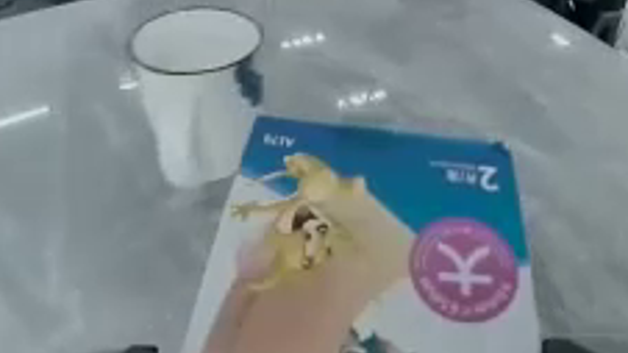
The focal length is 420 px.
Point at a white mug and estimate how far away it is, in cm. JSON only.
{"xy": [195, 54], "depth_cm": 26.5}
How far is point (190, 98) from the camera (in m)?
0.210
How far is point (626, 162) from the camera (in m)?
0.349
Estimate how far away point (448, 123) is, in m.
0.356
